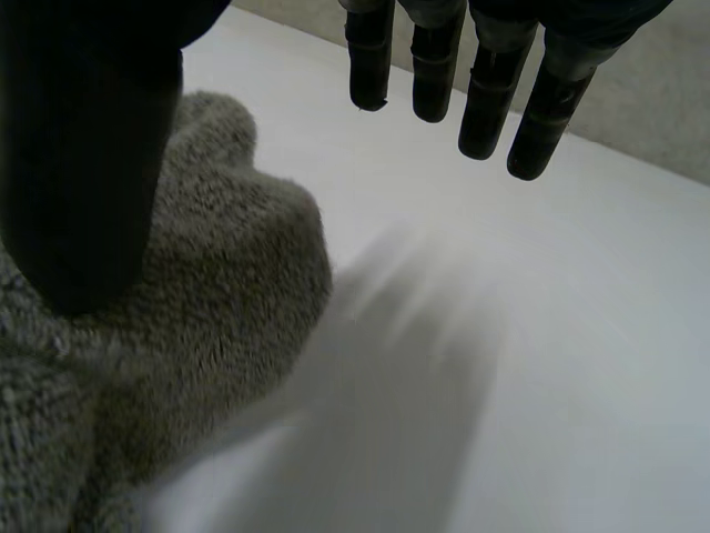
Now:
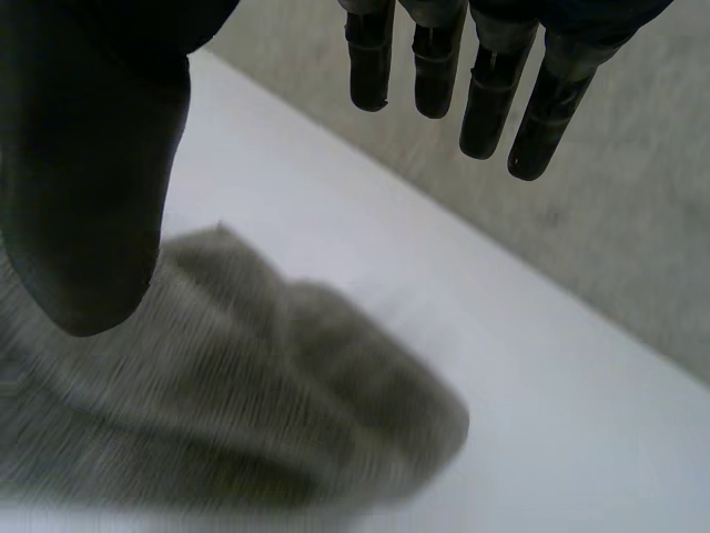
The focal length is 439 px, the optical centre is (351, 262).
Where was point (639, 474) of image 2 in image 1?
[648, 232]
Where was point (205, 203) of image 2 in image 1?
[266, 97]
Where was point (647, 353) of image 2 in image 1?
[653, 170]
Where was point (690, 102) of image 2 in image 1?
out of view
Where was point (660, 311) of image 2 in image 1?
[660, 131]
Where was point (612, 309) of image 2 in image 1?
[618, 140]
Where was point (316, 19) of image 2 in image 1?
out of view
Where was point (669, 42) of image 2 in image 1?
out of view
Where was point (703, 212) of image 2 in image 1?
[686, 28]
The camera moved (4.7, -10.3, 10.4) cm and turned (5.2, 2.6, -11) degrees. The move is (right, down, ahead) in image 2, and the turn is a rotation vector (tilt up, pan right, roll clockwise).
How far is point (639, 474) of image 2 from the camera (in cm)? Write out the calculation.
In image 1: (648, 232)
Lens distortion: small
Without the rotation = (648, 232) rotated by (-5.2, -2.6, 11) degrees = (617, 326)
Disparity in y = 326 - 474 = -148 px
Pixels from centre = 326 - 262 = 64 px
Depth = (focal length * move down - pixels from centre * move ahead) / disparity = (439 * (-10.3) - 64 * 10.4) / (-148) = (-4521.7 - 665.6) / (-148) = -5187.3 / (-148) = 35.0 cm
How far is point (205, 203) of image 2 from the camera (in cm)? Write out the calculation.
In image 1: (266, 97)
Lens distortion: small
Without the rotation = (266, 97) rotated by (-5.2, -2.6, 11) degrees = (277, 125)
Disparity in y = 125 - 203 = -78 px
Pixels from centre = 125 - 262 = -137 px
Depth = (focal length * move down - pixels from centre * move ahead) / disparity = (439 * (-10.3) - (-137) * 10.4) / (-78) = (-4521.7 - (-1424.8)) / (-78) = -3096.9 / (-78) = 39.7 cm
